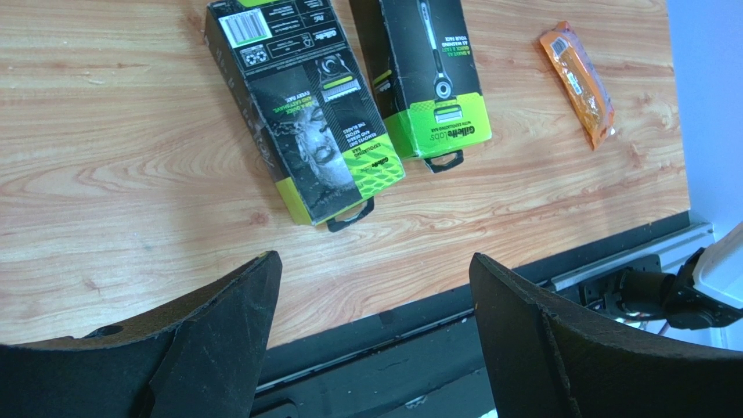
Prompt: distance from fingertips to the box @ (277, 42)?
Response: The fingertips are 22.1 cm from the box @ (277, 42).

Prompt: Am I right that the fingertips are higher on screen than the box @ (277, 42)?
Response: No.

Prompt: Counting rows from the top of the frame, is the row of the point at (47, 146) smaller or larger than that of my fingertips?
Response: The row number is smaller for the point at (47, 146).

